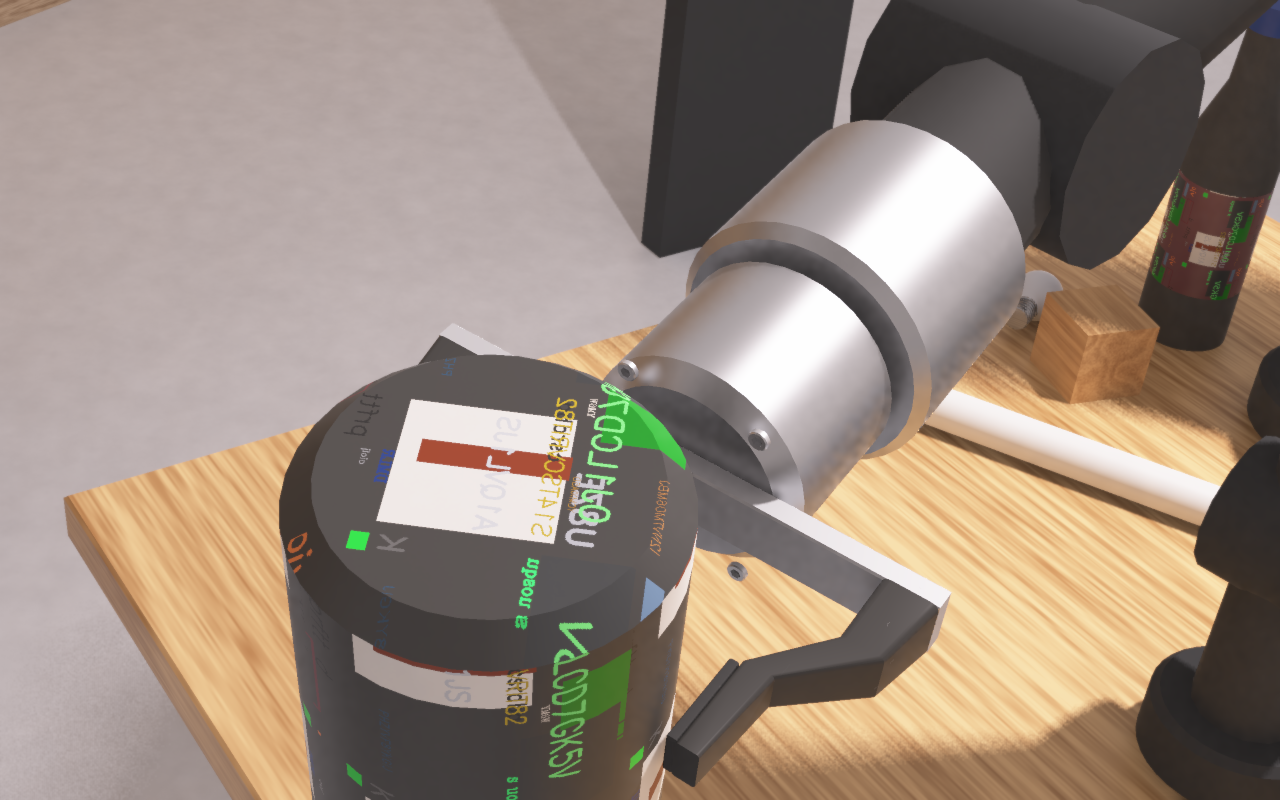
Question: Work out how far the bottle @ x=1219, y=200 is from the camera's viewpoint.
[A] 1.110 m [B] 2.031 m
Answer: A

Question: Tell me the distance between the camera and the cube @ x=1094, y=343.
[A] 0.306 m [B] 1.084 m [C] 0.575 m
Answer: B

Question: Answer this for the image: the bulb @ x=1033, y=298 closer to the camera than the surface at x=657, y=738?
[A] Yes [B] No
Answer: B

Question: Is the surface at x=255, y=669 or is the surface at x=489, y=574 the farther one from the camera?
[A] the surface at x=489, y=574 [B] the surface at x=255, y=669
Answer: B

